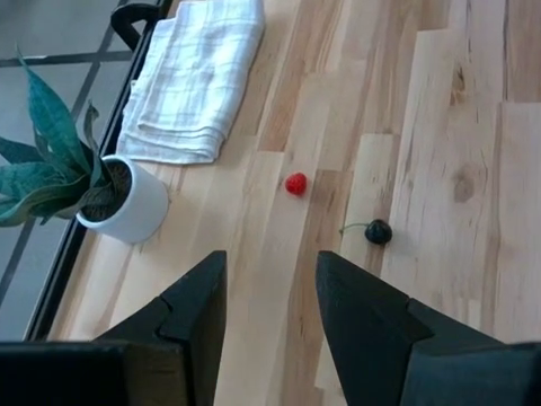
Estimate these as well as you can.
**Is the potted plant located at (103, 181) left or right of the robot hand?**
The potted plant located at (103, 181)? left.

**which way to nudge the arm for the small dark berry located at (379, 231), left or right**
Hmm, right.

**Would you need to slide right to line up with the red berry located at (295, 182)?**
Yes.

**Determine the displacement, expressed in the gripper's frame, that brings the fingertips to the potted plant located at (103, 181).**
In the end effector's own frame, reaching the potted plant located at (103, 181) takes a move of 16.9 cm left, 5.6 cm down and 29.2 cm forward.

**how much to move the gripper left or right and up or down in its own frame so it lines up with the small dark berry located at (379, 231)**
The sideways and vertical offset from the gripper's axis to the small dark berry located at (379, 231) is 12.4 cm right and 9.3 cm down.

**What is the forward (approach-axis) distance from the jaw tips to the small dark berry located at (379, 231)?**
The small dark berry located at (379, 231) is 23.9 cm ahead.

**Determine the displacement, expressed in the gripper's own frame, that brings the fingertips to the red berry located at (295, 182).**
The hand-frame displacement from the fingertips to the red berry located at (295, 182) is 4.7 cm right, 6.2 cm down and 30.8 cm forward.

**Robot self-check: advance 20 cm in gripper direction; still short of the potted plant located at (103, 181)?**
Yes.

